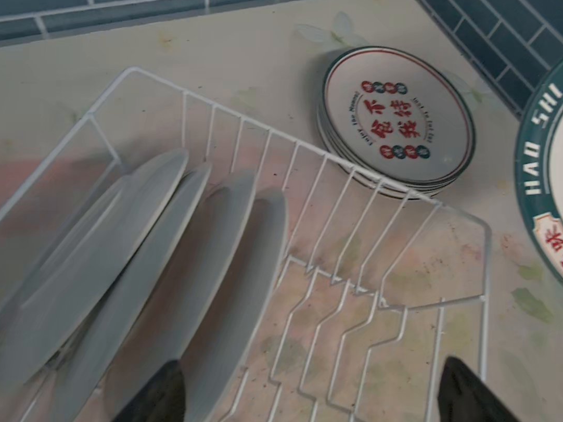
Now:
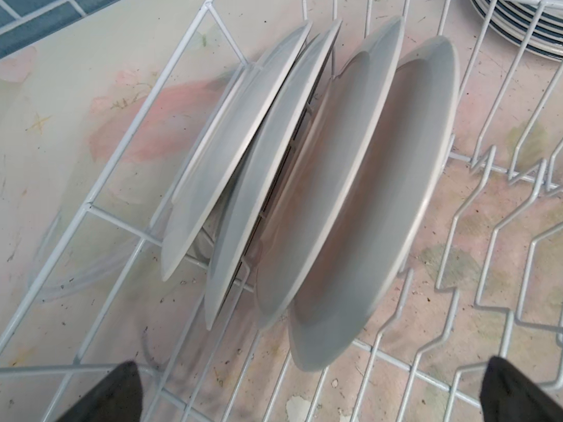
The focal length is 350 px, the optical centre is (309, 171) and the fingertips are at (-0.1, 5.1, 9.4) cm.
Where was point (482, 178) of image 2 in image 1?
[311, 281]
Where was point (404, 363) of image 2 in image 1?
out of view
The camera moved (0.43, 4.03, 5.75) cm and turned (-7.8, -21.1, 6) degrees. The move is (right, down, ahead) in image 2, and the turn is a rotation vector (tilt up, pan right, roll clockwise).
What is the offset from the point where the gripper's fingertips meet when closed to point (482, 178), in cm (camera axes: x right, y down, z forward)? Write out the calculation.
Same point in image 1: (311, 281)
Lens distortion: small, but non-square pixels can throw off triangulation
Estimated depth ≈ 26.6 cm
Right of the camera = (x - centre x) * depth / focal length = (482 - 309) * 26.6 / 350 = 13.1 cm
Down from the camera = (y - centre y) * depth / focal length = (178 - 171) * 26.6 / 350 = 0.5 cm
From the fingertips = (right, down, depth) - fingertips = (13.1, 0.5, 26.6) - (-0.1, 5.1, 9.4) = (13.2, -4.6, 17.2) cm
Is that point where the fingertips would close? no
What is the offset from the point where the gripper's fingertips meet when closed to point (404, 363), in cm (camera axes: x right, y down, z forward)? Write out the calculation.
Same point in image 1: out of view, so can't triangulate
Estimated depth ≈ 24.6 cm
Right of the camera ≈ 6.7 cm
Down from the camera ≈ 12.5 cm
From the fingertips = (right, down, depth) - fingertips = (6.7, 12.5, 24.6) - (-0.1, 5.1, 9.4) = (6.8, 7.4, 15.2) cm
Is that point where the fingertips would close? no
